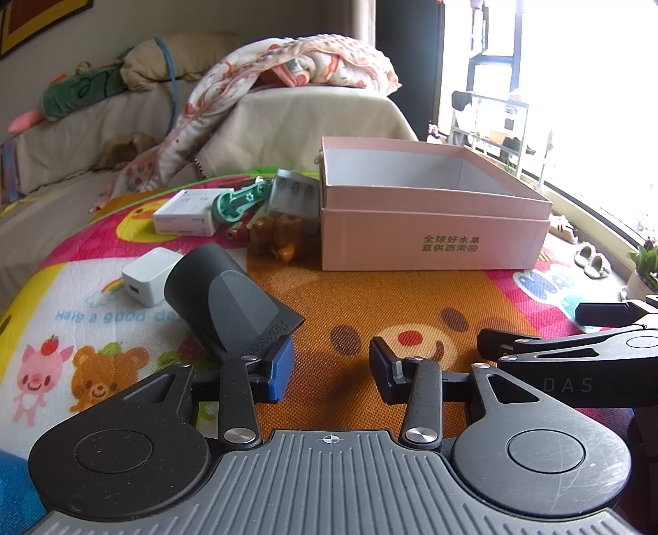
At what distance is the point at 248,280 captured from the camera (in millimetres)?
170

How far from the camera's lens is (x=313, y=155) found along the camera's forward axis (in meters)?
0.468

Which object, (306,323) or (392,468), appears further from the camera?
(306,323)

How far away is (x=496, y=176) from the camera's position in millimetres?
312

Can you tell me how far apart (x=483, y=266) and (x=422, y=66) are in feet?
3.178

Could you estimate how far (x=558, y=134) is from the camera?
164.6cm

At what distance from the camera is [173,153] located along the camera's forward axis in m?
0.451

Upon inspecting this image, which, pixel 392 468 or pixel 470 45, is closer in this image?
pixel 392 468

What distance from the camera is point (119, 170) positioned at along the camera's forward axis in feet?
2.411

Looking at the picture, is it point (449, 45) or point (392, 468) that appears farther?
point (449, 45)

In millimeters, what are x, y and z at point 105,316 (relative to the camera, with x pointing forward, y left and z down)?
(178, 162, 32)

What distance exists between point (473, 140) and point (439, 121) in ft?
3.499

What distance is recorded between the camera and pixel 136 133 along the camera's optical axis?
0.727 m

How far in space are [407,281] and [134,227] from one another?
291 millimetres

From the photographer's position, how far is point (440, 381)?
8.3 cm

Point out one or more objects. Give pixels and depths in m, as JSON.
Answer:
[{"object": "white charger", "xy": [150, 274], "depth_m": 0.188}, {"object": "open pink box", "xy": [432, 214], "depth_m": 0.214}, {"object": "black hair-dryer nozzle", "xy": [226, 296], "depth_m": 0.157}, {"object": "grey case", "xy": [294, 194], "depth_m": 0.296}, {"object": "white carton", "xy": [185, 212], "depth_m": 0.270}, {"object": "blanket", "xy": [296, 70], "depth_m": 0.421}]

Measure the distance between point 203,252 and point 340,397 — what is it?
0.351 feet

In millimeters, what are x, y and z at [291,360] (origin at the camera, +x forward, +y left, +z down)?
(139, 18, 41)
